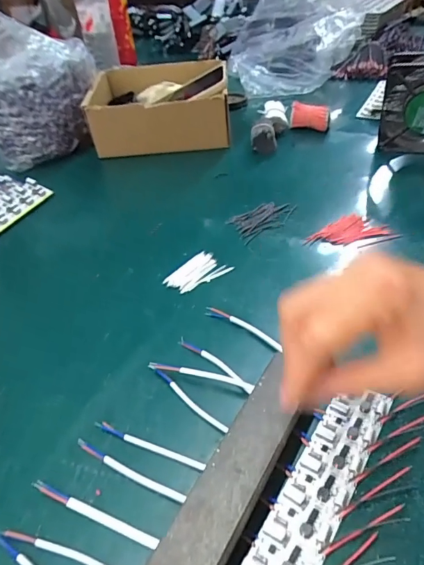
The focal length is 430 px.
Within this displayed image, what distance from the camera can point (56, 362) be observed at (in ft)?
1.256

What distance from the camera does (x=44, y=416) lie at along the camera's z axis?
1.099 feet

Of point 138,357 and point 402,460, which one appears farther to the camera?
point 138,357

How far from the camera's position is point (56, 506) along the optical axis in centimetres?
27.8

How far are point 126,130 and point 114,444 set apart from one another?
0.493 m

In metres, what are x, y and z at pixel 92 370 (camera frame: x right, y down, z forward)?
(-0.103, 0.076, 0.366)

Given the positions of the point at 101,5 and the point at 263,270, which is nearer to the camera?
the point at 263,270

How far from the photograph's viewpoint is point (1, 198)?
57.2 centimetres

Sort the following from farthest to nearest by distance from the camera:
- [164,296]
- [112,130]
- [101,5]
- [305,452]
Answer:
[101,5] → [112,130] → [164,296] → [305,452]

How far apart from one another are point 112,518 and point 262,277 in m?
0.253

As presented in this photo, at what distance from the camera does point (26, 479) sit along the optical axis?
29.5cm

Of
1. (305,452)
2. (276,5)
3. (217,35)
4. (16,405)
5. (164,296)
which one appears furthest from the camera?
(217,35)

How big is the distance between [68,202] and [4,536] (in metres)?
0.518

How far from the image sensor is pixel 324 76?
2.811ft

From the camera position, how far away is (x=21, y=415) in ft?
1.109

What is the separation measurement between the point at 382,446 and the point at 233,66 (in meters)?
0.841

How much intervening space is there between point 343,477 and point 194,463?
0.098 meters

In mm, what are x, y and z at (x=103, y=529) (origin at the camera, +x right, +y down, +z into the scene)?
(-68, 155, 266)

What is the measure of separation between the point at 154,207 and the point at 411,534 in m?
0.552

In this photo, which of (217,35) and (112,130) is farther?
(217,35)

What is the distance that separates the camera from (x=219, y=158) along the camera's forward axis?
26.26 inches

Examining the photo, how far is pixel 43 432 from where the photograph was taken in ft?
1.063

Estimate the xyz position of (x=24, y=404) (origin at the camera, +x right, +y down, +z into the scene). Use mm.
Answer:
(-153, 100, 347)
